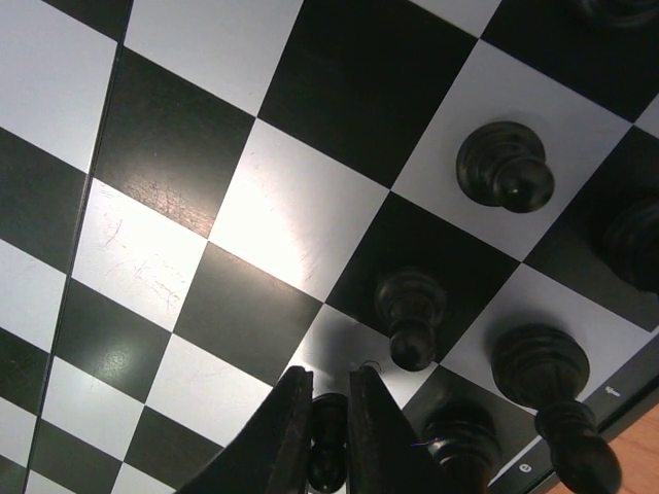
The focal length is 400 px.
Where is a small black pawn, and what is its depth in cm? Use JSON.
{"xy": [410, 301], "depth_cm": 8.2}
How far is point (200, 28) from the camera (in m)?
0.079
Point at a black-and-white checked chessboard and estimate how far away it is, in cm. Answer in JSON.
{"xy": [222, 165], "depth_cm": 8.9}
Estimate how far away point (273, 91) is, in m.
0.081
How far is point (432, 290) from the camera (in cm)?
8.4
